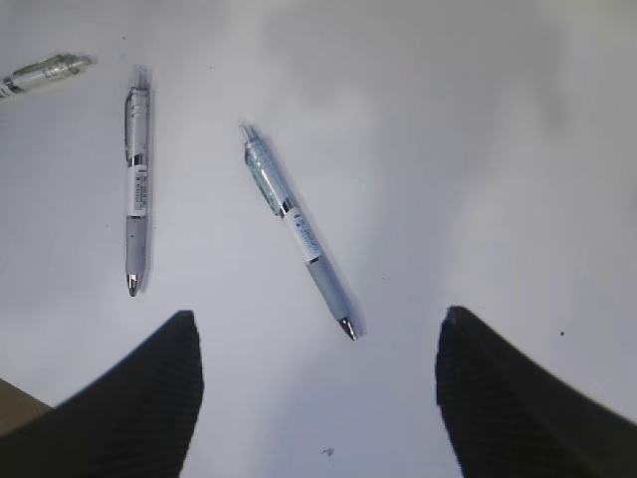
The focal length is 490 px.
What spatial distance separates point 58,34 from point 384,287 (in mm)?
276

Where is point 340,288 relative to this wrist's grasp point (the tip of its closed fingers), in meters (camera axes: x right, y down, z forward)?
(0.014, 0.018, 0.185)

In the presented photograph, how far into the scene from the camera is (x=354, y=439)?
0.315m

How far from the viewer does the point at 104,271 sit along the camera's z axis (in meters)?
0.344

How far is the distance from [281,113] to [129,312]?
17.4cm

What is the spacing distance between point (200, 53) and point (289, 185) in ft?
0.333

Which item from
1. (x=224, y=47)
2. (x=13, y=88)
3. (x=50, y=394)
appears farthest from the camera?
(x=50, y=394)

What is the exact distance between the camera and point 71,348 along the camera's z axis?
14.06 inches

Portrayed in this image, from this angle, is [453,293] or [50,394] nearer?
[453,293]

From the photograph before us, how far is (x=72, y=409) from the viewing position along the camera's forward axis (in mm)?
77

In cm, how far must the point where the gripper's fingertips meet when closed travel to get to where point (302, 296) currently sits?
19.4

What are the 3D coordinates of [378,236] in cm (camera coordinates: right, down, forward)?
(3.5, 1.0, 29.8)

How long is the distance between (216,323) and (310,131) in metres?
0.142

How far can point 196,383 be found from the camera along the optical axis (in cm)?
11.5

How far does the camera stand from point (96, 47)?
0.328 metres

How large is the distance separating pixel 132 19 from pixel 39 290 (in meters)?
0.203

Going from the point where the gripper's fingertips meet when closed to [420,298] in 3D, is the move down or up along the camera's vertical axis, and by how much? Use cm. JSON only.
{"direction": "down", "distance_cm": 2.2}

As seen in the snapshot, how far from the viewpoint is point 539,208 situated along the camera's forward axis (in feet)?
0.906

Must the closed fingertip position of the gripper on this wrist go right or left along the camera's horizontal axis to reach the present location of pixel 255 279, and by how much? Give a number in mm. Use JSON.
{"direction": "left", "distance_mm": 42}

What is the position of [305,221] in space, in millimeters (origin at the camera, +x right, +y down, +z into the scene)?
(-10, 1, 308)

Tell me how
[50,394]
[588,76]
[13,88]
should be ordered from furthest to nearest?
[50,394] → [13,88] → [588,76]

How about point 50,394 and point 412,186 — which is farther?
point 50,394

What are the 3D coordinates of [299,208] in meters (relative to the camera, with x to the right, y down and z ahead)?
(-0.014, -0.007, 0.308)

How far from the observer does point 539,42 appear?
0.268 meters

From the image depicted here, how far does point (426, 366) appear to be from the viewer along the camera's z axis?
0.300 meters

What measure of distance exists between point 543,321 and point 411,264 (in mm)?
80

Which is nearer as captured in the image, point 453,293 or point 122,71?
point 453,293
